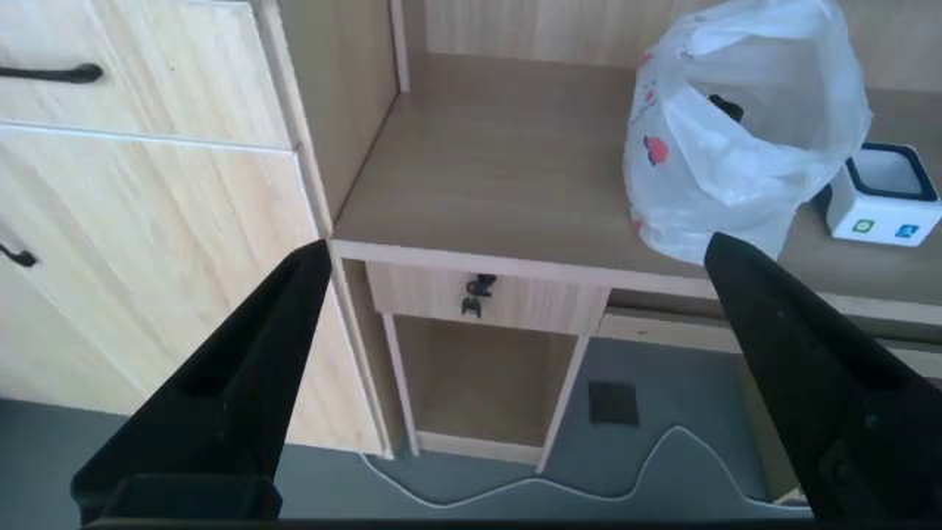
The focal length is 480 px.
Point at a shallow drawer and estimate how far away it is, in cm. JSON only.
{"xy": [527, 304], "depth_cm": 58.7}
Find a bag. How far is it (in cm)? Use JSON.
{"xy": [724, 175], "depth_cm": 41.2}
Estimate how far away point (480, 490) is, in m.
1.01
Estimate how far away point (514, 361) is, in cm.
106.0
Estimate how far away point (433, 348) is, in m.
1.02
